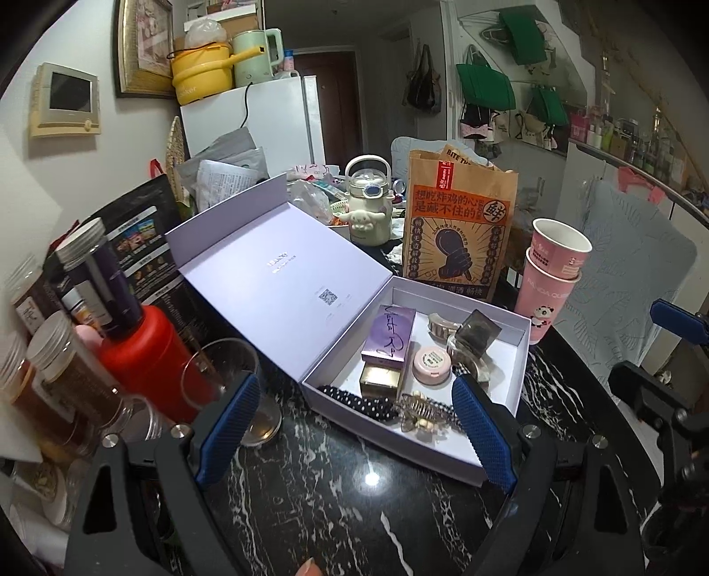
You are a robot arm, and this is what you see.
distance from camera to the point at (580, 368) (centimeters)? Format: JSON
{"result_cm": 30.2}
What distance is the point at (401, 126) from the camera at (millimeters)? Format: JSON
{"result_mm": 2383}
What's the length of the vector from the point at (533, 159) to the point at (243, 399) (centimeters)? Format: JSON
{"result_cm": 246.7}
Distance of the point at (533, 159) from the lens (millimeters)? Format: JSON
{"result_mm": 1642}
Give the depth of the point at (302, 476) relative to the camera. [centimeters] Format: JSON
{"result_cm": 24.6}
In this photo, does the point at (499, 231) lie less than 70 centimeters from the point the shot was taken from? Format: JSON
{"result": true}
